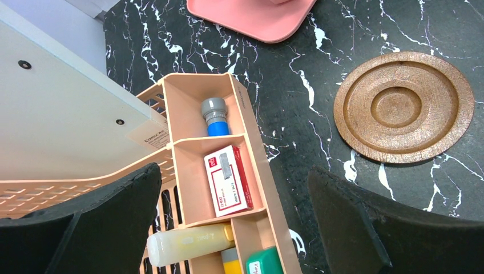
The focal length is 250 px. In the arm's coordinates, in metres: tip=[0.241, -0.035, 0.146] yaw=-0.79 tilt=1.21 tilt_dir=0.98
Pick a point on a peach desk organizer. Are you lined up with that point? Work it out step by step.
Peach desk organizer: at (259, 225)
Spot straight below the gripper: (294, 187)
Gap right in the image ≈ -0.037 m
Gap up in the image ≈ -0.038 m
Image right, in the arm's axes = (cos(yaw), sin(yaw)) = (cos(-0.79), sin(-0.79)) = (0.704, -0.710)
Image up, in the arm's axes = (-sin(yaw), cos(yaw)) = (0.710, 0.704)
Move = gap right × image right + gap up × image up = -0.037 × (0.704, -0.710) + (-0.038) × (0.710, 0.704) = (-0.053, 0.000) m
New position = tip + move = (0.241, -0.035) + (-0.053, 0.000) = (0.188, -0.035) m
Length of the move = √((-0.053)² + 0.000²) = 0.053 m
Lined up (within 0.02 m)? 0.053 ≥ 0.02, so no
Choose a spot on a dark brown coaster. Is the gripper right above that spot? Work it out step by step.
Dark brown coaster: at (404, 100)
Spot straight below the gripper: (294, 187)
Gap right in the image ≈ 0.112 m
Gap up in the image ≈ 0.075 m
Image right, in the arm's axes = (cos(yaw), sin(yaw)) = (cos(-0.79), sin(-0.79)) = (0.704, -0.710)
Image up, in the arm's axes = (-sin(yaw), cos(yaw)) = (0.710, 0.704)
Move = gap right × image right + gap up × image up = 0.112 × (0.704, -0.710) + 0.075 × (0.710, 0.704) = (0.132, -0.027) m
New position = tip + move = (0.241, -0.035) + (0.132, -0.027) = (0.373, -0.062) m
Length of the move = √(0.132² + (-0.027)²) = 0.135 m
Lined up (within 0.02 m)? 0.135 ≥ 0.02, so no
